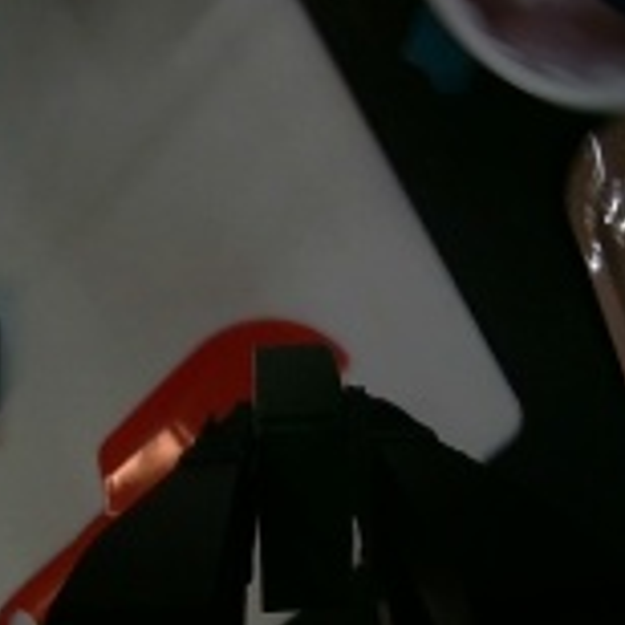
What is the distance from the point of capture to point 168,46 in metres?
0.236

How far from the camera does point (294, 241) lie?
0.808 feet

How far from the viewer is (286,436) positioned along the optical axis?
4.62 inches

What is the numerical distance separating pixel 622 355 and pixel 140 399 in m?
0.190

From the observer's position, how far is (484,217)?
0.787ft

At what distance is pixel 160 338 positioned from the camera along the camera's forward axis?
0.845ft

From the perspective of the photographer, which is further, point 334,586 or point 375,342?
point 375,342

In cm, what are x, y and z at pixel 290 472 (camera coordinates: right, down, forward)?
(-0.4, 2.3, 11.8)

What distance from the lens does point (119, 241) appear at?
25.2 cm

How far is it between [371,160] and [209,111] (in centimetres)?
6.2

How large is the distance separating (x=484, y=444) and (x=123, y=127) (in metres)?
0.170

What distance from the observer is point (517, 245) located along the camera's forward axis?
24.1 cm

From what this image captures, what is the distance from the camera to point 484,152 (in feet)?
0.773

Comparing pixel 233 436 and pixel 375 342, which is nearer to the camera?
pixel 233 436

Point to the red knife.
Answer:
(148, 484)

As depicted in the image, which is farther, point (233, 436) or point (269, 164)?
point (269, 164)

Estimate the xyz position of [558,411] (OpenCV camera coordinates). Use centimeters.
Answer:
(9.5, 2.9, 25.1)

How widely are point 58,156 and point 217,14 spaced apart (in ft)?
0.248
